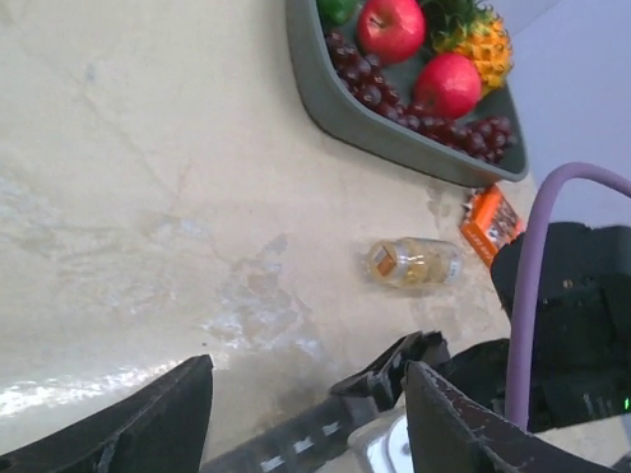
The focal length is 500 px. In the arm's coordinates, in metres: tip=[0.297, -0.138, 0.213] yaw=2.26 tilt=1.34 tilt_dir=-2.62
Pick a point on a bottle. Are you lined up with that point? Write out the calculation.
Bottle: pixel (404, 263)
Where the gripper would land, going straight down: (115, 446)
Offset right in the picture ~ 0.212 m
Offset up in the picture ~ 0.172 m
Picture right, in the arm's axes = (cos(yaw), sin(yaw)) = (cos(2.26), sin(2.26)) = (-0.636, 0.772)
Picture up, in the arm's axes = (-sin(yaw), cos(yaw)) = (-0.772, -0.636)
Move = offset right * picture right + offset up * picture up = 0.212 * (-0.636, 0.772) + 0.172 * (-0.772, -0.636) = (-0.268, 0.054) m
Goal = tip + move = (0.297, -0.138) + (-0.268, 0.054) = (0.029, -0.084) m
Distance to move = sqrt((-0.268)**2 + 0.054**2) = 0.273 m
Lined up (within 0.02 m)? 0.273 >= 0.02, so no
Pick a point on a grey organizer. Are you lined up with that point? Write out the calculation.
Grey organizer: pixel (330, 105)
Where the gripper would land, going straight down: (115, 446)
Offset right in the picture ~ 0.126 m
Offset up in the picture ~ 0.312 m
Picture right, in the arm's axes = (cos(yaw), sin(yaw)) = (cos(2.26), sin(2.26)) = (-0.636, 0.772)
Picture up, in the arm's axes = (-sin(yaw), cos(yaw)) = (-0.772, -0.636)
Move = offset right * picture right + offset up * picture up = 0.126 * (-0.636, 0.772) + 0.312 * (-0.772, -0.636) = (-0.321, -0.101) m
Goal = tip + move = (0.297, -0.138) + (-0.321, -0.101) = (-0.024, -0.239) m
Distance to move = sqrt((-0.321)**2 + (-0.101)**2) = 0.337 m
Lined up (within 0.02 m)? 0.337 >= 0.02, so no
